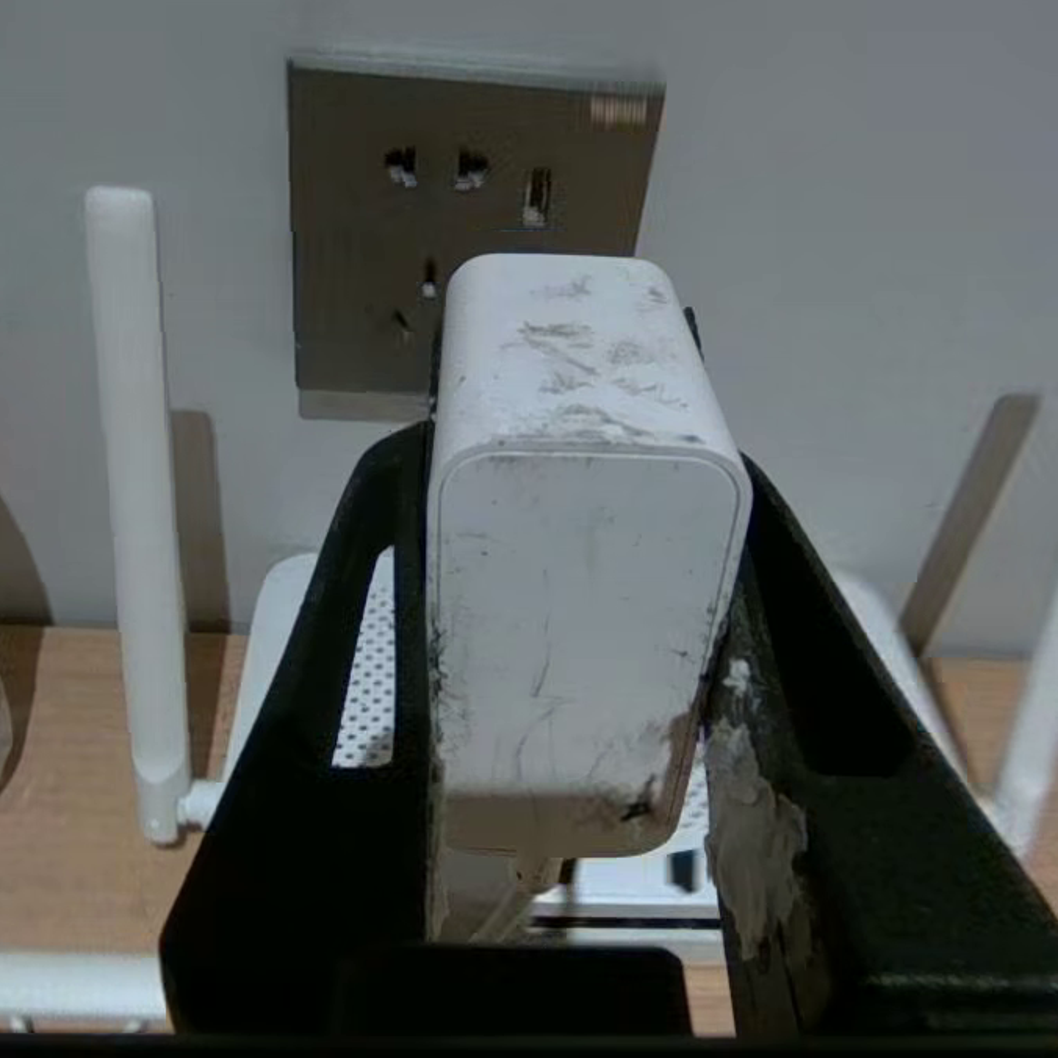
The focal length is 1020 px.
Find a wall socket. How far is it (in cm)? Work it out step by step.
Pixel: (467, 230)
Edge pixels: (291, 236), (639, 236)
Span in pixels = 639 - 291 = 348 px
Actual span ~ 8.5 cm
Depth = focal length * actual span / span in pixels = 1020 * 8.5 / 348 = 24.9 cm
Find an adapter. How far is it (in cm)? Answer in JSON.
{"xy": [581, 525], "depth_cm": 8.9}
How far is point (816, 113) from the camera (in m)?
0.241
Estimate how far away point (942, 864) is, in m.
0.068
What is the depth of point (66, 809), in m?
0.288
